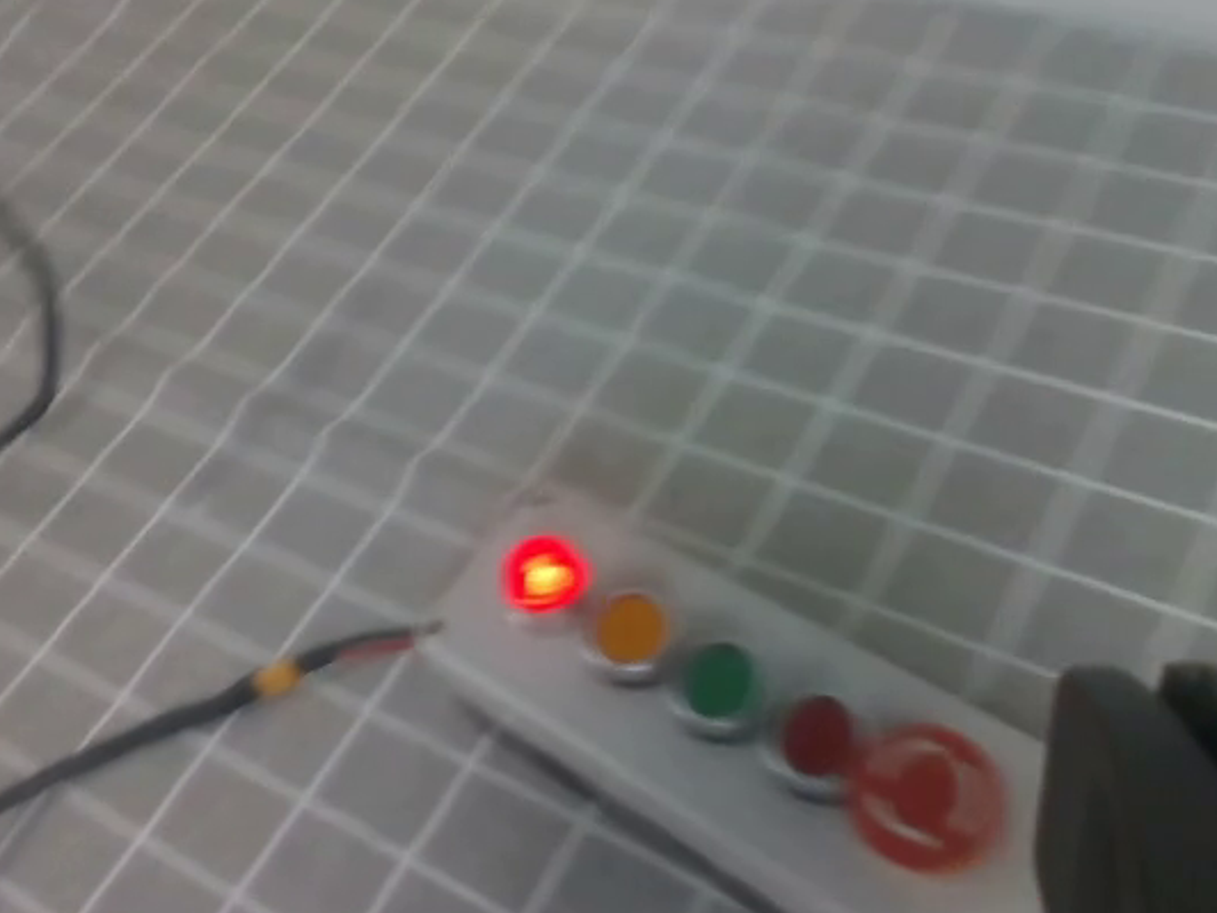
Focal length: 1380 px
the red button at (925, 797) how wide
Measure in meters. 0.042 m
